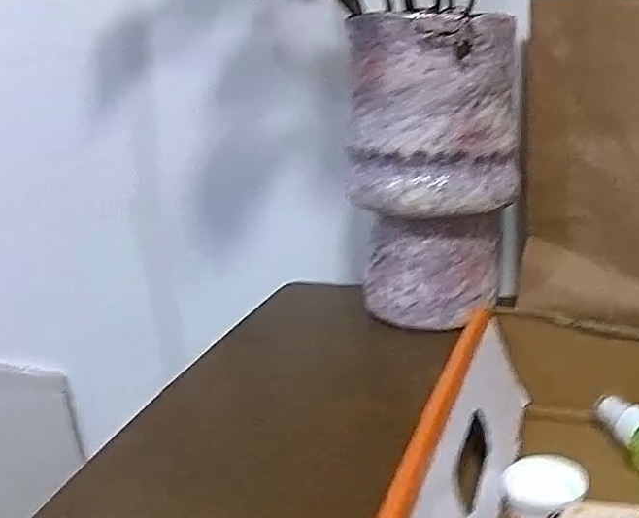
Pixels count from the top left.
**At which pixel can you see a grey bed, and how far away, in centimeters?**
no grey bed in view

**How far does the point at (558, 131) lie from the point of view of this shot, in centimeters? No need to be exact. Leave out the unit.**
53

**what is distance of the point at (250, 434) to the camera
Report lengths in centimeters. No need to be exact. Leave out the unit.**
43

